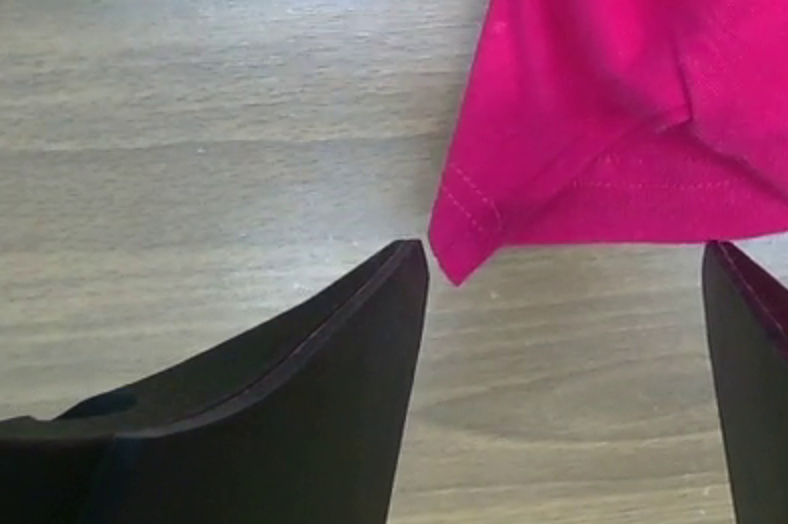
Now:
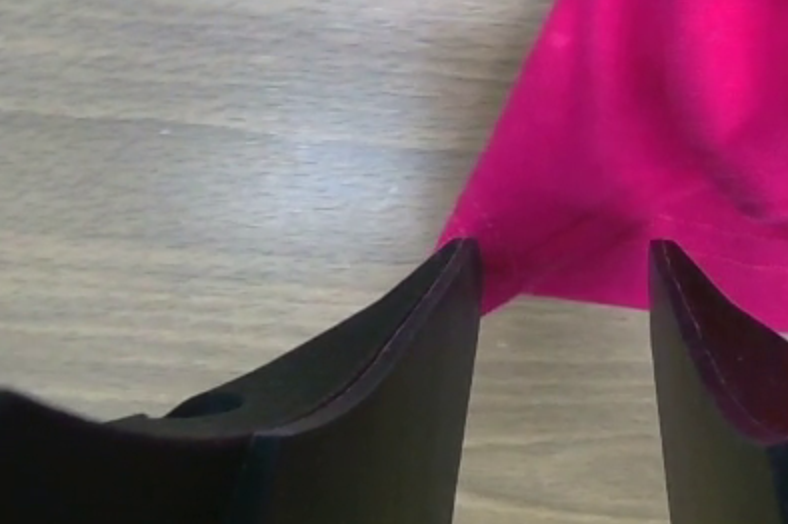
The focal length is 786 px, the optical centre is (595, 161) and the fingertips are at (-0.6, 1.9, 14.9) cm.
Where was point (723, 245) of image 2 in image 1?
[657, 174]
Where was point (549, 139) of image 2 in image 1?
[505, 106]
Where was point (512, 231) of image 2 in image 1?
[491, 189]
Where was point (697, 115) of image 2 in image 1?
[603, 56]
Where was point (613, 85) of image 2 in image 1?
[544, 50]
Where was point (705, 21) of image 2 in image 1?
out of view
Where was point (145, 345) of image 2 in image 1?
[200, 336]
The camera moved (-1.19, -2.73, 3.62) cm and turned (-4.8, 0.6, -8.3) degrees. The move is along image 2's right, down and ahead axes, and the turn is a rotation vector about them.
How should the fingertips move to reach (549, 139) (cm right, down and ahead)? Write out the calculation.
Match in image 1: (505, 106)
Lens distortion: small
Corrected for the turn = (505, 106) rotated by (4.8, -0.6, 8.3) degrees = (510, 26)
Shift in y = 26 - 139 = -113 px
Pixels from centre = 26 - 161 = -135 px
Depth = (focal length * move down - pixels from centre * move ahead) / shift = (786 * (-2.73) - (-135) * 3.62) / (-113) = (-2145.78 - (-488.7)) / (-113) = -1657.08 / (-113) = 14.7 cm
Right of the camera = (x - centre x) * depth / focal length = (549 - 595) * 14.7 / 786 = -0.9 cm
Down from the camera = (y - centre y) * depth / focal length = (139 - 161) * 14.7 / 786 = -0.4 cm
Offset = (right, down, depth) - fingertips = (-0.9, -0.4, 14.7) - (-0.6, 1.9, 14.9) = (-0.3, -2.3, -0.2) cm
Between the fingers? no
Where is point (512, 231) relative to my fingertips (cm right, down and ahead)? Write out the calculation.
Match in image 1: (491, 189)
Lens distortion: small
Corrected for the turn = (491, 189) rotated by (4.8, -0.6, 8.3) degrees = (484, 107)
Shift in y = 107 - 231 = -124 px
Pixels from centre = 107 - 161 = -54 px
Depth = (focal length * move down - pixels from centre * move ahead) / shift = (786 * (-2.73) - (-54) * 3.62) / (-124) = (-2145.78 - (-195.48)) / (-124) = -1950.3 / (-124) = 15.7 cm
Right of the camera = (x - centre x) * depth / focal length = (512 - 595) * 15.7 / 786 = -1.7 cm
Down from the camera = (y - centre y) * depth / focal length = (231 - 161) * 15.7 / 786 = 1.4 cm
Offset = (right, down, depth) - fingertips = (-1.7, 1.4, 15.7) - (-0.6, 1.9, 14.9) = (-1.1, -0.5, 0.8) cm
Between the fingers? maybe
